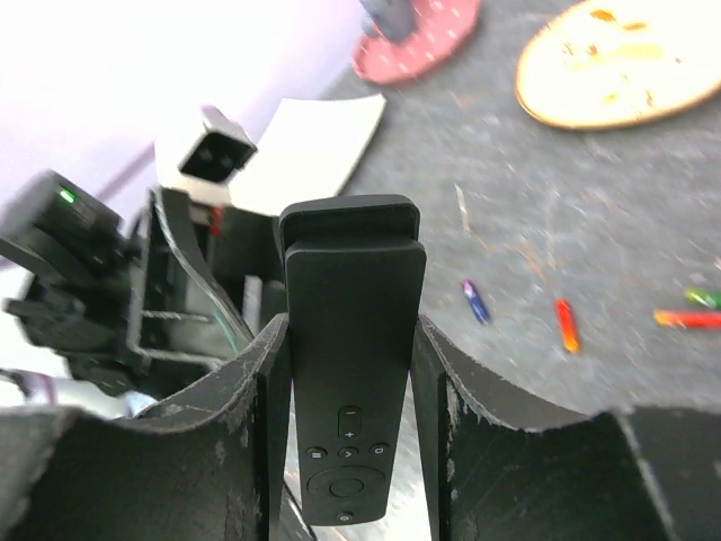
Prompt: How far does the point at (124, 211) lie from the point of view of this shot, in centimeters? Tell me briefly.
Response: The point at (124, 211) has a depth from the camera of 68.6 centimeters.

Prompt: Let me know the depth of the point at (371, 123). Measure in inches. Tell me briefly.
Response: In camera coordinates, the point at (371, 123) has a depth of 22.8 inches.

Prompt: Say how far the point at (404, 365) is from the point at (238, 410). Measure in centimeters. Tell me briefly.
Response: The point at (404, 365) and the point at (238, 410) sit about 7.6 centimeters from each other.

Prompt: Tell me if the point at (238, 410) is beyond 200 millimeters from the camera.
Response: No.

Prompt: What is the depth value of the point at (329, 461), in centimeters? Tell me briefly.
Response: The distance from the camera to the point at (329, 461) is 16.8 centimeters.

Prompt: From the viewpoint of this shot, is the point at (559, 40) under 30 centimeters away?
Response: No.

